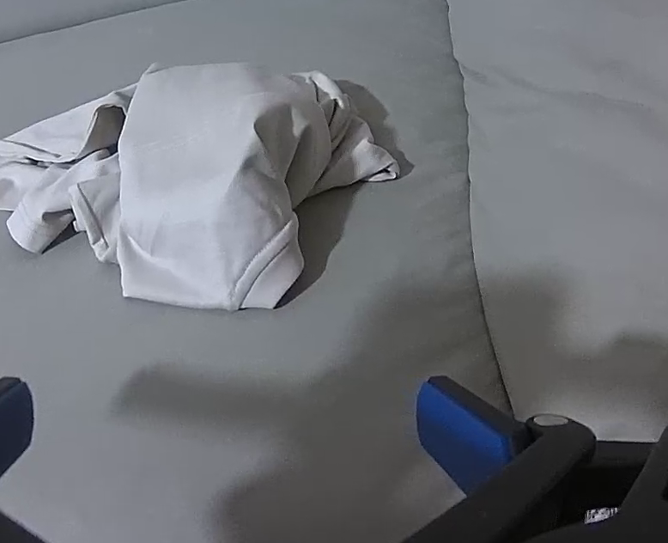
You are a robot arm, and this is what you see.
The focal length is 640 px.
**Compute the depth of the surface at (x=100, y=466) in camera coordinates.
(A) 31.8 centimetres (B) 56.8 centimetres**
A

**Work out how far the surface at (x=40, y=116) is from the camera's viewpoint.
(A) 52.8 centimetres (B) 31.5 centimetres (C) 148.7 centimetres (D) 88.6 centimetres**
A

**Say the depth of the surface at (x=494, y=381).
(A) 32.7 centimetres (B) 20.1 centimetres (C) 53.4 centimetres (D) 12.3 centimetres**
A

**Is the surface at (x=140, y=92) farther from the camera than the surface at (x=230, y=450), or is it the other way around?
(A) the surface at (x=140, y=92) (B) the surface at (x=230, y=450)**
A

